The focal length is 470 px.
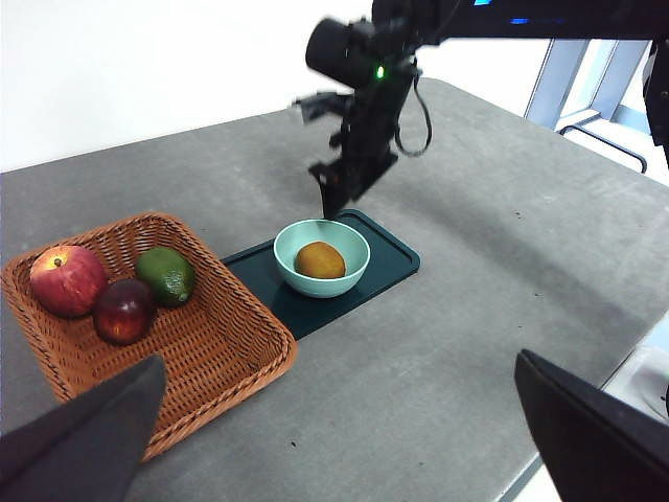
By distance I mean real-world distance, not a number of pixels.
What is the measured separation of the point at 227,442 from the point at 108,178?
1.651 feet

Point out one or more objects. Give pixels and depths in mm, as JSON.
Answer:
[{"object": "red apple", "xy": [68, 280], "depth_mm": 485}, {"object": "green rounded fruit", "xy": [166, 276], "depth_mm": 521}, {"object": "dark red-purple fruit", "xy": [122, 313], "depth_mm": 475}, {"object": "golden fruit", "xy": [321, 260], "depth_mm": 588}]

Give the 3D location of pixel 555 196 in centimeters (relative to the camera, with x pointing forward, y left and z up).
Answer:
(86.8, -38.8, 10.1)

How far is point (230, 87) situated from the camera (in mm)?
924

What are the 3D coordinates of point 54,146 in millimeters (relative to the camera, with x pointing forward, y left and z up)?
(771, 465, 170)

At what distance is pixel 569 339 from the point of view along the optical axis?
59.7cm

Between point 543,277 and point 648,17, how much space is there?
37.2cm

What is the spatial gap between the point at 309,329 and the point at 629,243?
0.562 meters

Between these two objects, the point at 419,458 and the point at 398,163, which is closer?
the point at 419,458

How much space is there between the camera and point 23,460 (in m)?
0.076

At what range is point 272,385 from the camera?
0.498m

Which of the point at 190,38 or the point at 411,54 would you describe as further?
the point at 190,38

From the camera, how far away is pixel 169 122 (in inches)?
34.69

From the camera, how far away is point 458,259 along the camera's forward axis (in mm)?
696

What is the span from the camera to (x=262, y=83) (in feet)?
3.167

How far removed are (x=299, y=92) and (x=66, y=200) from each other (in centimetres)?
53.4

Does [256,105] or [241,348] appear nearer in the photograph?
[241,348]

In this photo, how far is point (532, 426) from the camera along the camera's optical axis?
0.368ft
